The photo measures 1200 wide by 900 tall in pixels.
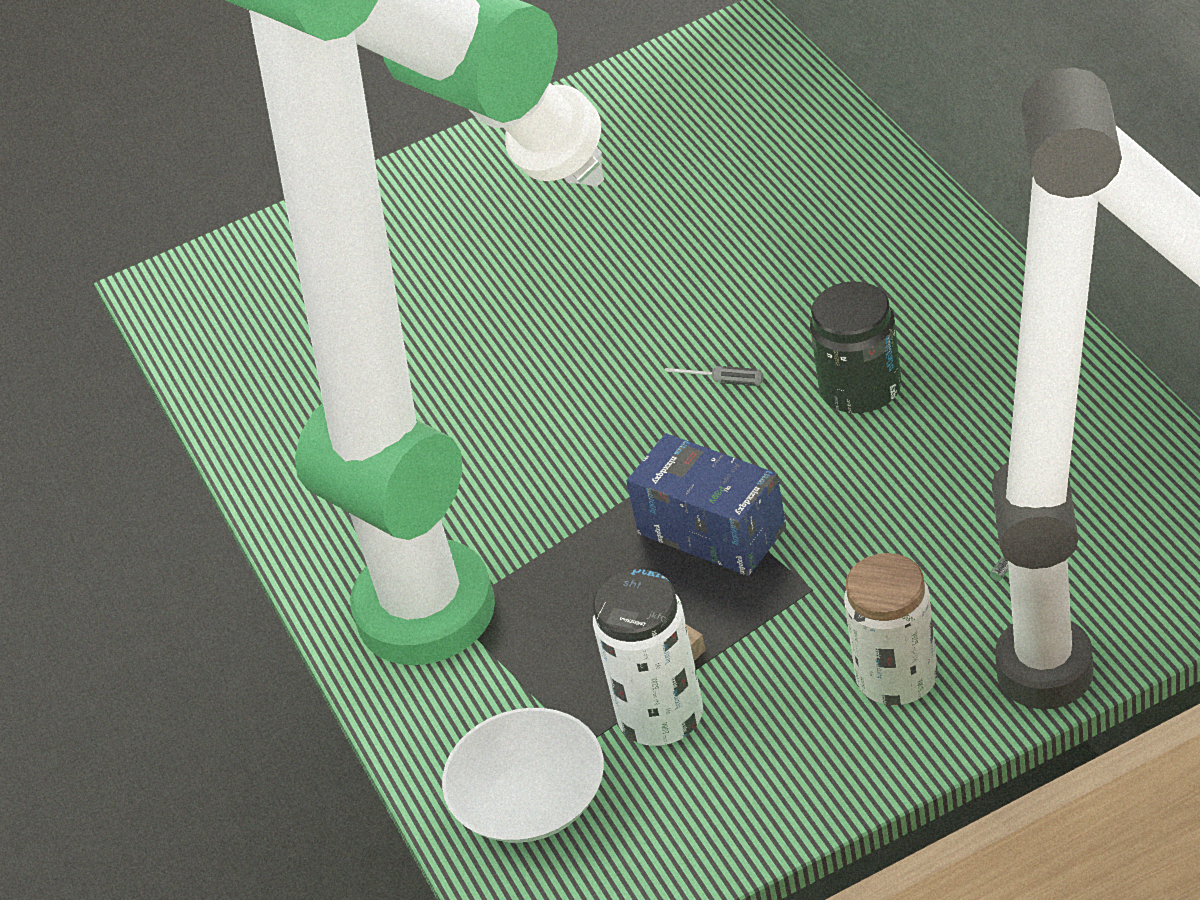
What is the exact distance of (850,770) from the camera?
212.4 centimetres

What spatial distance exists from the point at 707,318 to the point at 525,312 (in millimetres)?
186

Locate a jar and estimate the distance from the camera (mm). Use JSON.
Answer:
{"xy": [890, 629], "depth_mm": 2087}

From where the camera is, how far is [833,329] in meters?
2.340

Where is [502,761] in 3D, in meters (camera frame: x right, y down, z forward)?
(-0.082, 0.261, 2.178)

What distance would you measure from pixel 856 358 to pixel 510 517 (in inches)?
13.73

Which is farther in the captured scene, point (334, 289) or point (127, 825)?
point (127, 825)

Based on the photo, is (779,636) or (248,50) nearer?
(779,636)

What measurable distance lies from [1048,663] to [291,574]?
70.5 cm

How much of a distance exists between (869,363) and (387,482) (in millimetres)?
494

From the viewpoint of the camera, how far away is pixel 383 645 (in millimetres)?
2267

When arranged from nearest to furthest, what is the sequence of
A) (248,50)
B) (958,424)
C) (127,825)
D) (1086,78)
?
1. (1086,78)
2. (958,424)
3. (127,825)
4. (248,50)

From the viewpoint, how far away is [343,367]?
2.074m

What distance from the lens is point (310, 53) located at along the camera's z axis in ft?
6.201

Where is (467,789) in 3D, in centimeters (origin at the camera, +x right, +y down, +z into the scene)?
(-11.0, 28.2, 215.4)

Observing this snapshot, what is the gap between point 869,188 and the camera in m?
2.631

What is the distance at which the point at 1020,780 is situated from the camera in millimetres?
2955

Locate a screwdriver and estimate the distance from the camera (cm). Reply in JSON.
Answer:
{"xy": [729, 375], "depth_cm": 245.2}

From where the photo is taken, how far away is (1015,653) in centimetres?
213.6
